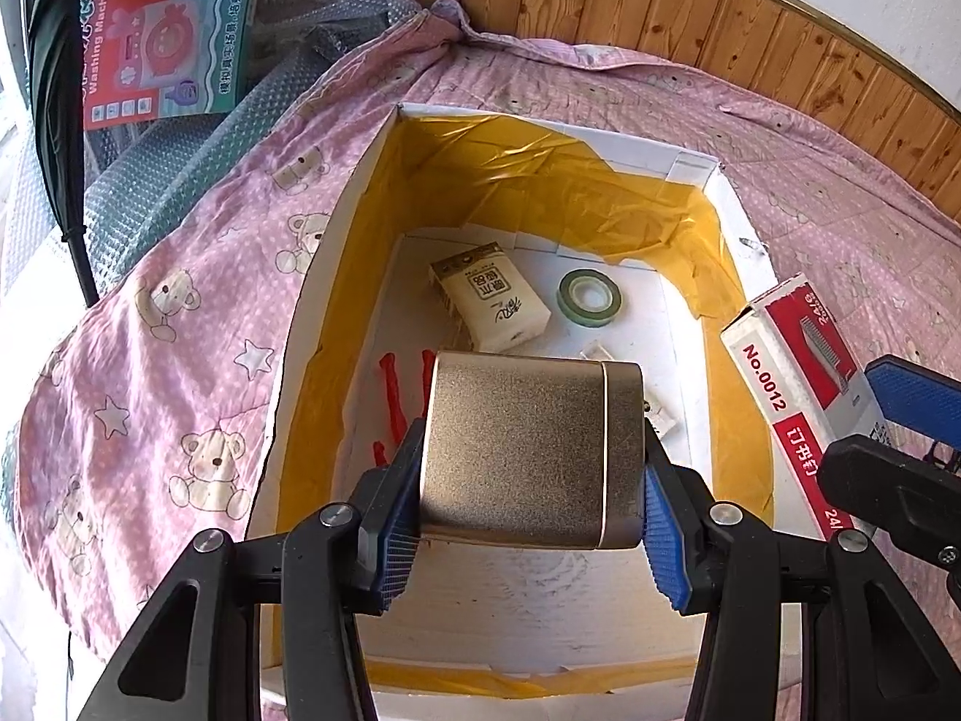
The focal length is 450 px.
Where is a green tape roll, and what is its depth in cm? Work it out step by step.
Pixel: (589, 296)
Edge pixels: (559, 283), (617, 312)
Apparent size = √((617 - 559)² + (312 - 283)²) = 65 px
Real size ≈ 4.9 cm
Depth = focal length × real size / apparent size = 450 × 4.9 / 65 = 33.9 cm
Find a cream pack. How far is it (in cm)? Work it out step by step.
Pixel: (491, 303)
Edge pixels: (451, 313), (529, 283)
Apparent size = √((529 - 451)² + (313 - 283)²) = 84 px
Real size ≈ 5.7 cm
Depth = focal length × real size / apparent size = 450 × 5.7 / 84 = 30.5 cm
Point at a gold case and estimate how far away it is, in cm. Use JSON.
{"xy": [531, 449], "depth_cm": 9.7}
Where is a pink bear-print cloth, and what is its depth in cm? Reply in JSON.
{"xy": [166, 343], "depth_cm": 23.3}
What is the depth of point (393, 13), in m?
0.451
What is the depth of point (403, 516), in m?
0.083
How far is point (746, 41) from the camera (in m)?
0.518
